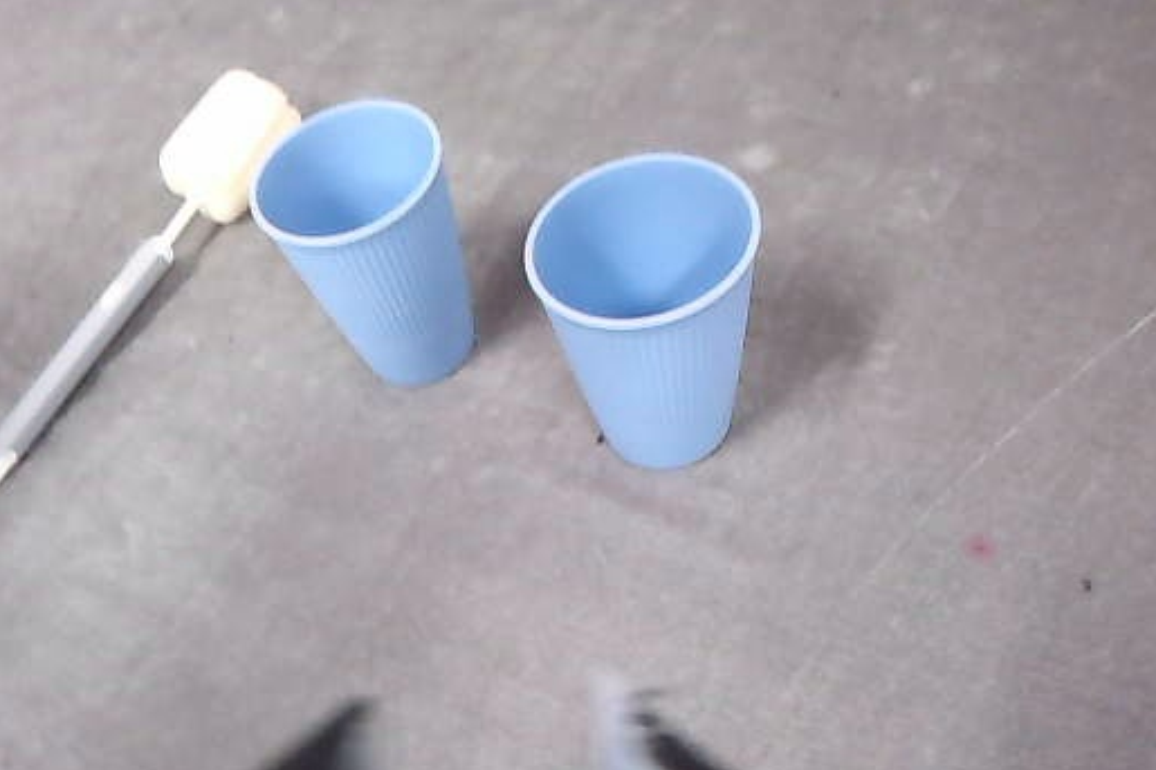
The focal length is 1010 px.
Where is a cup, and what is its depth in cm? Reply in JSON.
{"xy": [643, 250], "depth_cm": 40.4}
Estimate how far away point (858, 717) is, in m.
0.362
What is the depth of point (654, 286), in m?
0.420
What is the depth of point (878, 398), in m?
0.426
